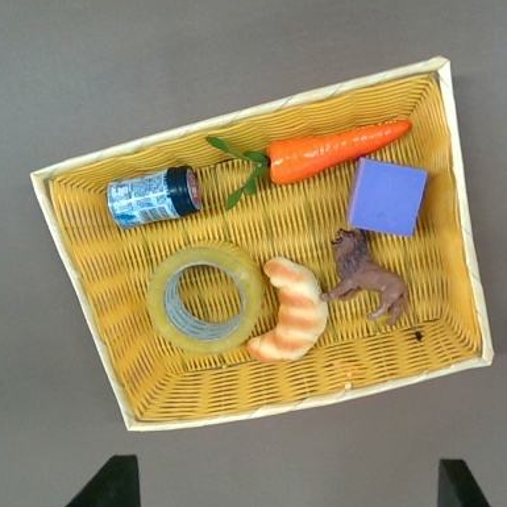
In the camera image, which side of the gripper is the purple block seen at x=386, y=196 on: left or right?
right
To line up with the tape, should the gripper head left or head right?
left
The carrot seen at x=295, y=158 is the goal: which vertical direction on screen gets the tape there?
up
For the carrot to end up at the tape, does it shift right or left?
left
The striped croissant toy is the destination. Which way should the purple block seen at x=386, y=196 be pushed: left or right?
left
